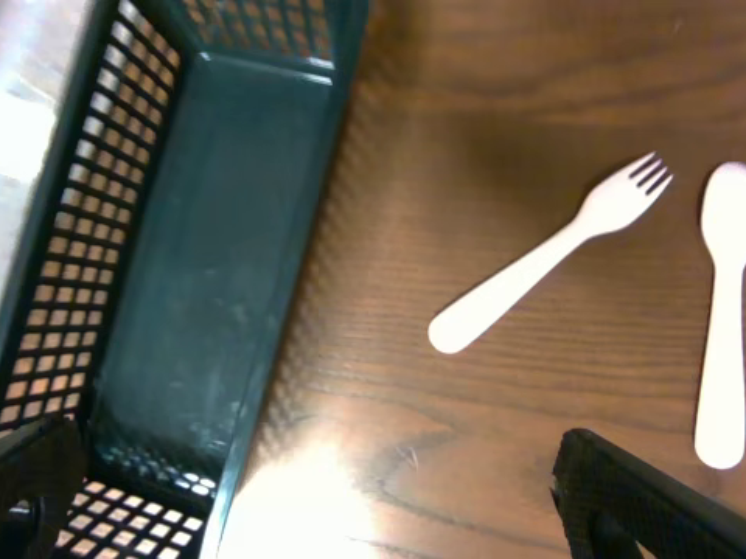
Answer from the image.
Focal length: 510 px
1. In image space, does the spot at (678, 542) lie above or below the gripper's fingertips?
below
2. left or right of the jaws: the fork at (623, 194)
right
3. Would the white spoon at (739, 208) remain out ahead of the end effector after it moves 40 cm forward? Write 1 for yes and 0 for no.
0
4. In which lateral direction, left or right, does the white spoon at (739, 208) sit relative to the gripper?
right
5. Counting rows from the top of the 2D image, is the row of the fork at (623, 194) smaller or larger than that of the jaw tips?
smaller
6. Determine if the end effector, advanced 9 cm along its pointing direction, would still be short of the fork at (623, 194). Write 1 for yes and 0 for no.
1
